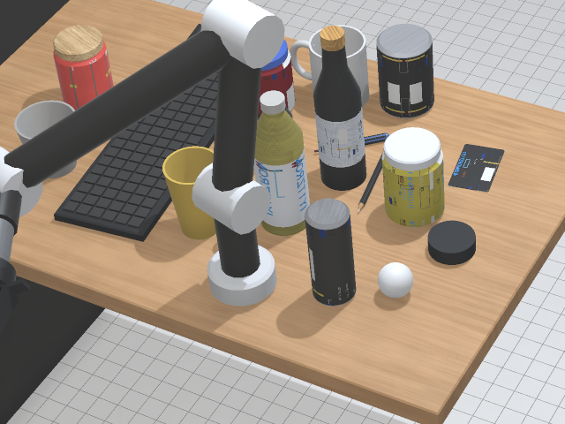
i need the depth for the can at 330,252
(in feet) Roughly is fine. 7
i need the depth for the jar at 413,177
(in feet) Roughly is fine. 7
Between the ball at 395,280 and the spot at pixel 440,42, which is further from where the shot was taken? spot at pixel 440,42
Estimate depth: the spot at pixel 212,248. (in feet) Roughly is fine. 7
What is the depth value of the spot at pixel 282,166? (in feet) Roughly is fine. 7
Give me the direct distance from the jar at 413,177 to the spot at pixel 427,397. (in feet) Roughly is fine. 1
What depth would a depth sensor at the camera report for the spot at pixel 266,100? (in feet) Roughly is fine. 7
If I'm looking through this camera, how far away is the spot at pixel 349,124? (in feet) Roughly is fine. 7
